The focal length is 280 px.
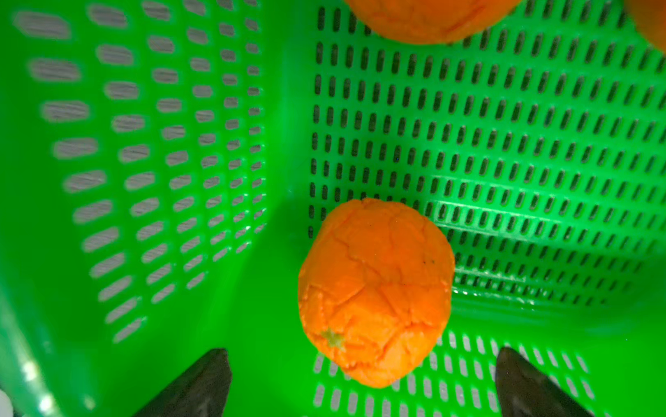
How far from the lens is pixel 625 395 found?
11.3 cm

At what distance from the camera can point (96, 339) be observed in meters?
0.077

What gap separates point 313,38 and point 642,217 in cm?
16.1

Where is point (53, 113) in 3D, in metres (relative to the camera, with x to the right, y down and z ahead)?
(-0.055, -0.018, 0.060)

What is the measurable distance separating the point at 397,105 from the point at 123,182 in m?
0.098

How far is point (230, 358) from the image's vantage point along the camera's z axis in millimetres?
114

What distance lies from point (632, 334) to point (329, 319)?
0.159 metres

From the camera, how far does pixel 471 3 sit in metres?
0.060

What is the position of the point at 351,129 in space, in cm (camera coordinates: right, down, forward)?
(0.9, -3.3, 12.3)

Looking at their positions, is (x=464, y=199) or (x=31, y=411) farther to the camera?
(x=464, y=199)

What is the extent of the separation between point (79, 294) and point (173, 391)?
32 mm

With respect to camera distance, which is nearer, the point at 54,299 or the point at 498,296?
the point at 54,299

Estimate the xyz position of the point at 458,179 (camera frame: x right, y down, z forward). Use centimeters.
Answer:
(5.8, -1.3, 12.3)

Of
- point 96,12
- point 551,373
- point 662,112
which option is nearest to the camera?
point 96,12

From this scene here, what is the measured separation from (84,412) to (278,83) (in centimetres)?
11.4

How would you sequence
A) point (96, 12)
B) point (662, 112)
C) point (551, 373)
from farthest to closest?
point (551, 373) → point (662, 112) → point (96, 12)

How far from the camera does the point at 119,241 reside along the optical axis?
77 mm

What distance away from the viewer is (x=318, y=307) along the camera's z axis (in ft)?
0.312

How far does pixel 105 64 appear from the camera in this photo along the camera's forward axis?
0.066m

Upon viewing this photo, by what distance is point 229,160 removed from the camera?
10.8cm

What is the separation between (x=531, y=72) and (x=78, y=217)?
5.89 inches

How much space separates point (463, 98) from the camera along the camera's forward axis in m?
0.110

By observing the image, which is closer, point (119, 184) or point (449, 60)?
point (119, 184)
